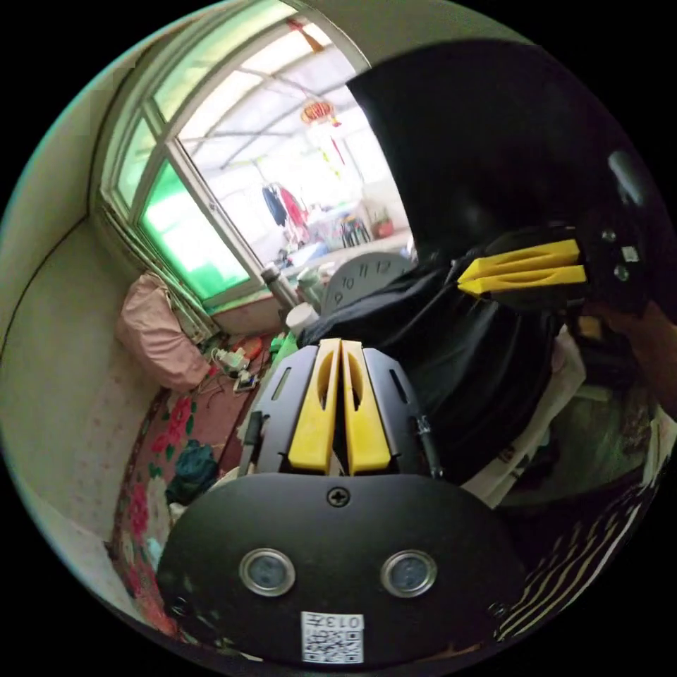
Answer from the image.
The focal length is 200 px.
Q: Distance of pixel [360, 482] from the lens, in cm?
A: I'd say 4.9 cm.
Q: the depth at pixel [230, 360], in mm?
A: Approximately 1238 mm.
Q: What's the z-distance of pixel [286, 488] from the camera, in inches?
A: It's roughly 1.9 in from the lens.
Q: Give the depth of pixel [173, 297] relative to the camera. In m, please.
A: Somewhere near 1.341 m.
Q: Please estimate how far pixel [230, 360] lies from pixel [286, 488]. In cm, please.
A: Approximately 141.5 cm.
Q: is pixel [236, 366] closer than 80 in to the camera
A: Yes
